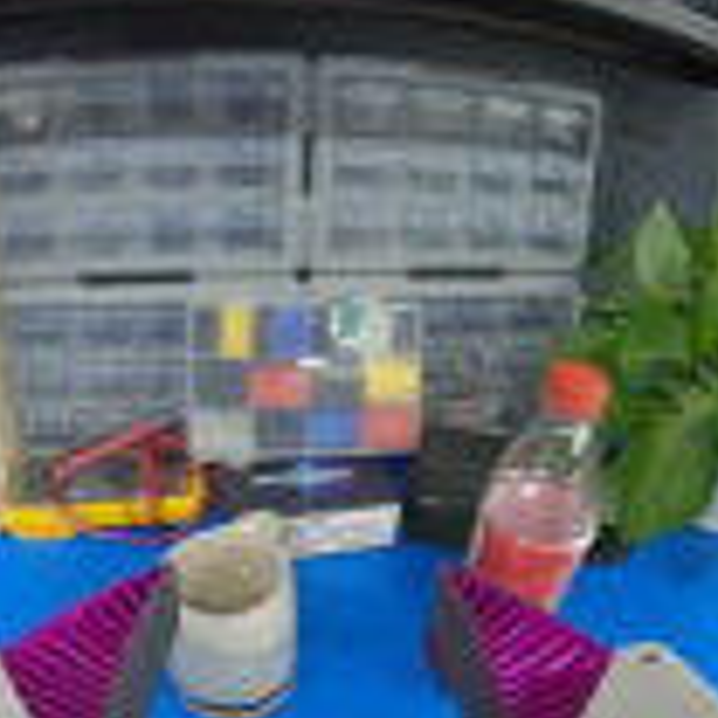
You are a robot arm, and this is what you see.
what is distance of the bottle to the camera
28.0 centimeters.

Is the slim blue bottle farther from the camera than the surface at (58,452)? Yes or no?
I can't answer that: there isn't a slim blue bottle in the photo.

